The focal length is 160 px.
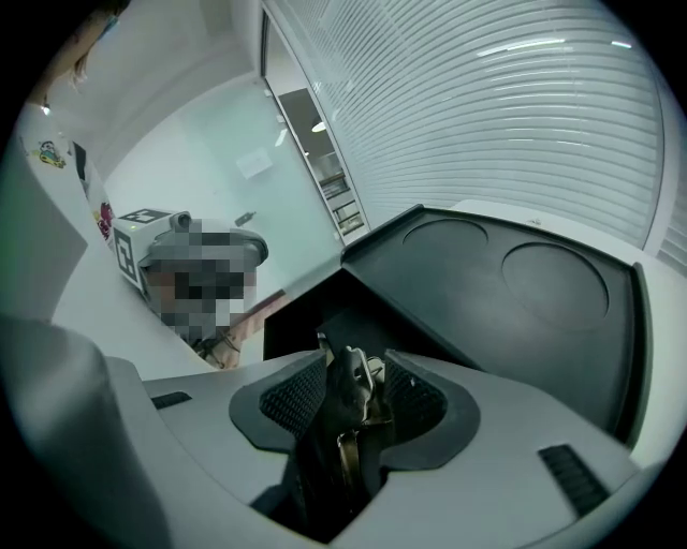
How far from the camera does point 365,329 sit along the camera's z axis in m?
0.18

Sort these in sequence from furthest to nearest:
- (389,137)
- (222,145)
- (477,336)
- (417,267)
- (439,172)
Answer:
(222,145) → (389,137) → (439,172) → (417,267) → (477,336)

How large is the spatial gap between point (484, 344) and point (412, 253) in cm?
9.6

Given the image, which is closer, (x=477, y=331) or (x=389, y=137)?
(x=477, y=331)

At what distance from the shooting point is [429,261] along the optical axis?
0.13 metres

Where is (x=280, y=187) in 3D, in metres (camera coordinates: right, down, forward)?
(-0.659, -0.786, 1.393)

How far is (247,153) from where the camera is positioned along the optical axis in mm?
1164

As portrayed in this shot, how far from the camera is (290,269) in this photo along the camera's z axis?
67.24 inches

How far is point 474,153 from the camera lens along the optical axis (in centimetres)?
26.6

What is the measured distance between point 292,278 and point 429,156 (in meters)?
1.67

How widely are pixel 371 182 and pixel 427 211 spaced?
608 millimetres

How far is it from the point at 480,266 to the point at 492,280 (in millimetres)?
16

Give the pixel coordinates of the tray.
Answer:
(516, 300)

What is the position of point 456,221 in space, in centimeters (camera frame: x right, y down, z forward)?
(11.4, -5.1, 15.2)

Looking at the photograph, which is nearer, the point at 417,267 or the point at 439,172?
the point at 417,267

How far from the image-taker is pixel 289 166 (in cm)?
136.2

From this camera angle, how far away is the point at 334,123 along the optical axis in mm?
649

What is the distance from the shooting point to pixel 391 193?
0.64m
